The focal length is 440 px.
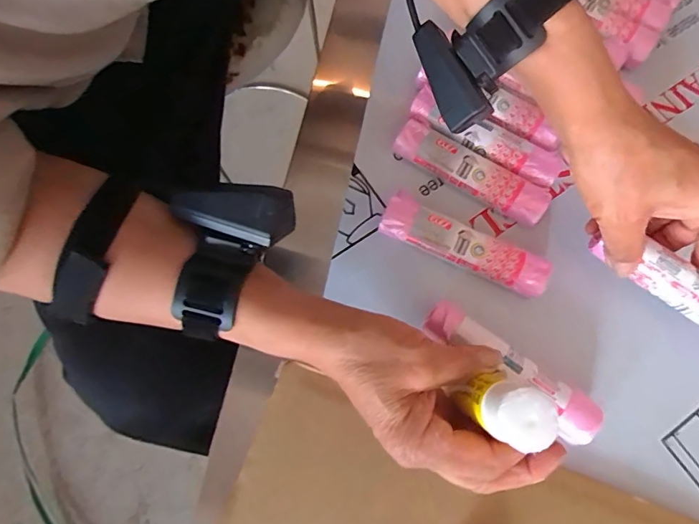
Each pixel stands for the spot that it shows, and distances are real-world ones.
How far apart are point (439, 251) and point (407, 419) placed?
0.415 ft

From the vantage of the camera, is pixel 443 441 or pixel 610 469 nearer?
pixel 443 441

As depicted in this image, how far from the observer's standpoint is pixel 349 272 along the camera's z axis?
339 mm

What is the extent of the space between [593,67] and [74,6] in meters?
0.26

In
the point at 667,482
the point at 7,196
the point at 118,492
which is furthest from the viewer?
the point at 118,492

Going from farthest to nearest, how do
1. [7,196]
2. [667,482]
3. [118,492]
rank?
[118,492]
[667,482]
[7,196]

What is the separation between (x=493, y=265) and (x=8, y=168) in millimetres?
288

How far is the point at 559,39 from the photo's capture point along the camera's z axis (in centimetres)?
22.5

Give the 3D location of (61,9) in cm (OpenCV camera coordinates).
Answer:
(-13.7, -12.1, 20.5)

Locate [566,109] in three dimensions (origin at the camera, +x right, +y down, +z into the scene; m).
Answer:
(0.119, -0.084, 0.236)

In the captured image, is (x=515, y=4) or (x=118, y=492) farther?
(x=118, y=492)

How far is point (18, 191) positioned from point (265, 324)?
143mm

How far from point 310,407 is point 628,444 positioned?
21.1cm

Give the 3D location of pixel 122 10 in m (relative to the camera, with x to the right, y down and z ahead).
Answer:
(-0.125, -0.140, 0.237)

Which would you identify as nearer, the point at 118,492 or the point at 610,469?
the point at 610,469

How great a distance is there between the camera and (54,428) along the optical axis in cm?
73.4

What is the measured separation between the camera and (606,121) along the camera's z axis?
0.744 feet

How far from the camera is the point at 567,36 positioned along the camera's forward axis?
22.4 centimetres

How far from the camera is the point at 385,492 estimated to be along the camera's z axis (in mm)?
294

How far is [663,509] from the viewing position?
0.935ft

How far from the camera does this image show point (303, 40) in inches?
34.05

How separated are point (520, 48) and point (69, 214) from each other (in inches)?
10.44

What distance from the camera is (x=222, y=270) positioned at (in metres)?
0.25
